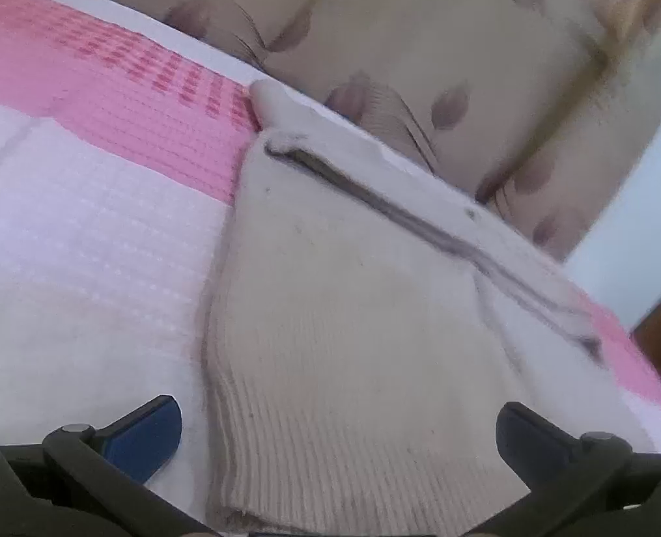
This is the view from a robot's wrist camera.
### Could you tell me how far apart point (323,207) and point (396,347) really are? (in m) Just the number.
0.128

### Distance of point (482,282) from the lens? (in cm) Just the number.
42.9

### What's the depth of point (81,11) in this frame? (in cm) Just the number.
43.0

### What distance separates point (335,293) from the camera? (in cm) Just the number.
26.2

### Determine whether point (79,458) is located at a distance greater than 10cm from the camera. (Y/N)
N

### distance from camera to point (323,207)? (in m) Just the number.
0.340

